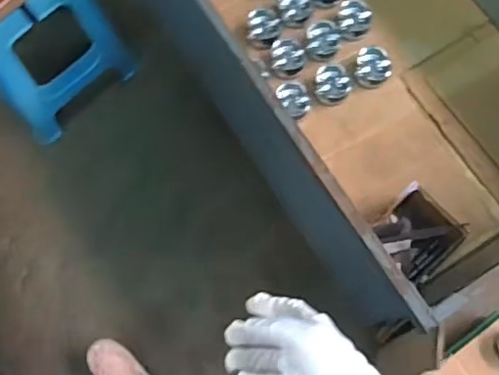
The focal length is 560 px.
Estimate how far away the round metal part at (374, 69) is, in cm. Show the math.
Endpoints: (372, 45), (372, 88)
Actual size ≈ 10.1 cm
Size in the image = 88 − 45 = 43 px
Depth = focal length × actual size / size in the image = 560 × 10.1 / 43 = 131.5 cm
